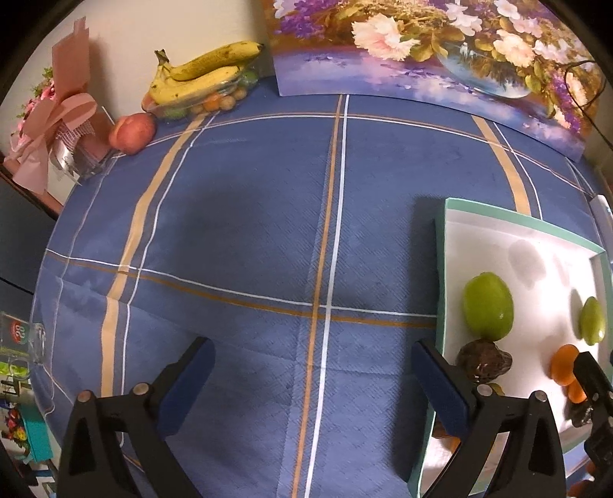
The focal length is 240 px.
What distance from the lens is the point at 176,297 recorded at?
0.189 meters

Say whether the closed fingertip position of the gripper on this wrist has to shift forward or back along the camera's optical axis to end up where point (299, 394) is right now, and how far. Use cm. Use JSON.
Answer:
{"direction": "forward", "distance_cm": 2.2}

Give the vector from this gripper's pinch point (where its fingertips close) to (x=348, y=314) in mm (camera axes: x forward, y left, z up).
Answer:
(39, -29, 2)

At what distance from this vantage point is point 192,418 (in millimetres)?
151

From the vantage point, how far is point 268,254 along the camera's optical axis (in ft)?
0.632

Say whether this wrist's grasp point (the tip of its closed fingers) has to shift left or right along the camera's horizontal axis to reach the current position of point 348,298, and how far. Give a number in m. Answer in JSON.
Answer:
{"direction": "right", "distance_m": 0.029}

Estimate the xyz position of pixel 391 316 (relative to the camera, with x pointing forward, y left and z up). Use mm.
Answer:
(164, -61, -35)

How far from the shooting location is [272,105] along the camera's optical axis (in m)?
0.273

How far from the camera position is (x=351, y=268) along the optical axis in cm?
18.0

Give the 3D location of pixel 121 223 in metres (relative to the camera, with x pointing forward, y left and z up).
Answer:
(0.236, 0.252, 0.061)

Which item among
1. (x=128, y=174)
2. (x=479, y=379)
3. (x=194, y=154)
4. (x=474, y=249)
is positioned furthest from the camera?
(x=128, y=174)

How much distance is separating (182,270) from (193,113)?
29.7 cm

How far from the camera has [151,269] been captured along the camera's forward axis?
0.204 m

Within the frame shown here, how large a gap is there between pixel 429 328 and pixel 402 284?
4.0 centimetres

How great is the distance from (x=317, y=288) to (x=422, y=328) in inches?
3.42

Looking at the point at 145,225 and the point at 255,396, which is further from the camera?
the point at 145,225

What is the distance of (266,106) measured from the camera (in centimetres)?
27.5

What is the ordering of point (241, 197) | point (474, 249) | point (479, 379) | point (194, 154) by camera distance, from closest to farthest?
1. point (479, 379)
2. point (474, 249)
3. point (241, 197)
4. point (194, 154)

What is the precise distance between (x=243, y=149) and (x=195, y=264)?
0.472 ft

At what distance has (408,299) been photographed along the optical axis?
0.167 m

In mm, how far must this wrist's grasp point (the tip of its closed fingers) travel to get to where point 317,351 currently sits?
41

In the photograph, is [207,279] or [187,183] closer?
[207,279]

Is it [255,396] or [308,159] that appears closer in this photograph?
[255,396]

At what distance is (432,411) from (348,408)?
0.196 feet

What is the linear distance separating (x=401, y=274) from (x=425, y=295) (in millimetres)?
26

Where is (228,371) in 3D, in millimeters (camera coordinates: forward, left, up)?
(163, 63, -79)

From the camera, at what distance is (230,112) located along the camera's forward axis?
28.4 cm
